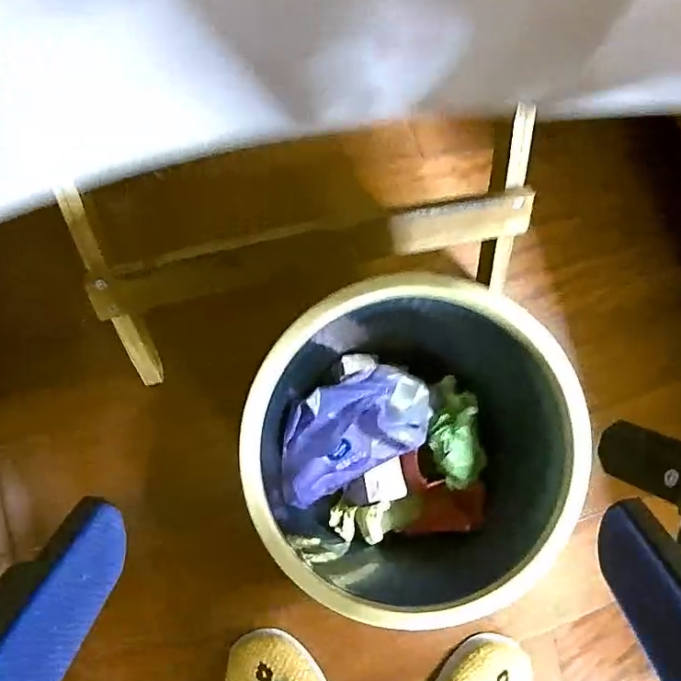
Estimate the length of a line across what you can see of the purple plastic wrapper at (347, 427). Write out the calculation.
Real size ≈ 7.5 cm
Edges: (325, 386), (370, 468)
Size in the image = sqrt((370 - 325)^2 + (468 - 386)^2) = 94 px
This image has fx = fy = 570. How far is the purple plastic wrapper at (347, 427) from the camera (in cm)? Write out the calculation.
Depth = focal length * real size / size in the image = 570 * 7.5 / 94 = 45.5 cm
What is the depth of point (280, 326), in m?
0.620
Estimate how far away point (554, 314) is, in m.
0.660
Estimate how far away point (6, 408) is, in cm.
56.5
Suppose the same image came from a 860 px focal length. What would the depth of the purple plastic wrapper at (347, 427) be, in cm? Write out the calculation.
Depth = focal length * real size / size in the image = 860 * 7.5 / 94 = 68.6 cm
